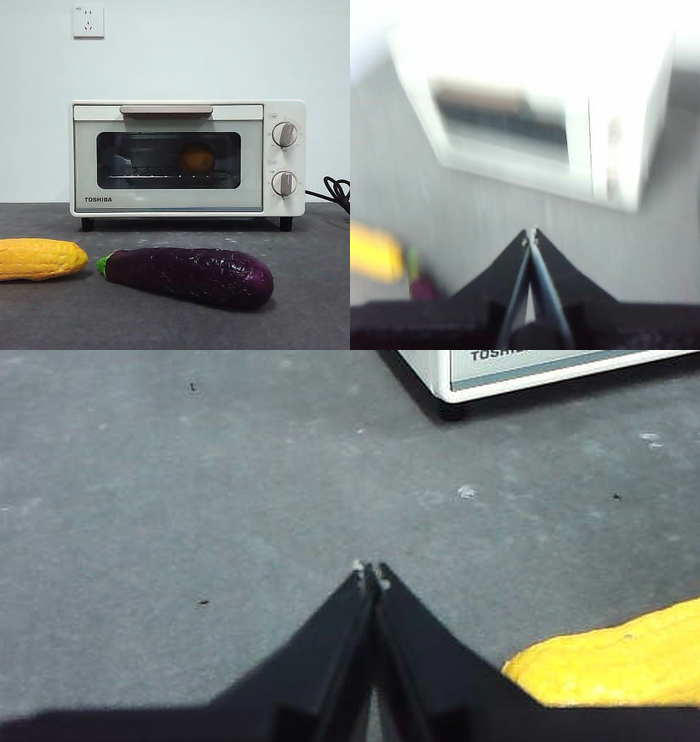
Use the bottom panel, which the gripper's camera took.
**Question:** Approach-axis distance from fingertips to the corn cob @ [676, 649], please. Give it in millimeters.
**Answer:** It's 63 millimeters.

**Question:** How far laterally do the gripper fingers have to travel to be aligned with the corn cob @ [676, 649], in millimeters?
**Answer:** Around 96 millimeters right.

**Question:** Measure how far the corn cob @ [676, 649] sits above or below the gripper's centerline in the wrist view. Give it in millimeters.
**Answer:** About 58 millimeters down.

